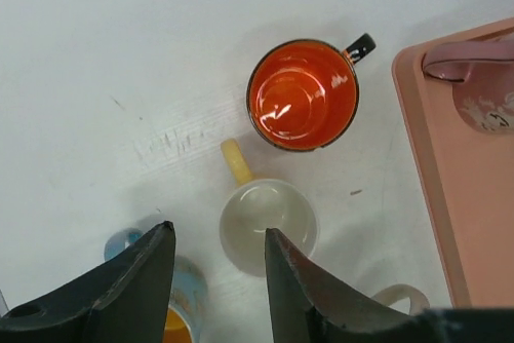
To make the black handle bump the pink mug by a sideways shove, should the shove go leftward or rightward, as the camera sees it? rightward
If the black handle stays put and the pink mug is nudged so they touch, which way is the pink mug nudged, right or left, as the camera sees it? left
